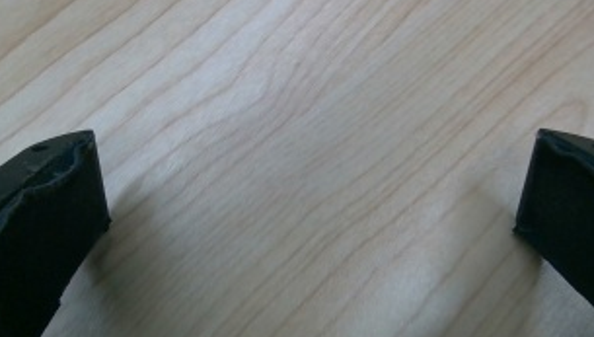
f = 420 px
Along the viewing direction, how far away is pixel (298, 187) in millimeters?
approx. 103 mm
Camera distance of pixel (291, 80) in millimeters?
approx. 116 mm
Tell me the distance from the viewpoint to pixel (450, 18). In millimeters, please.
approx. 118 mm
If I'm looking through this camera, how far away is pixel (446, 184) in millimeters?
approx. 105 mm
Find the distance between pixel (425, 96) and the camera. In millimeters, please.
approx. 113 mm
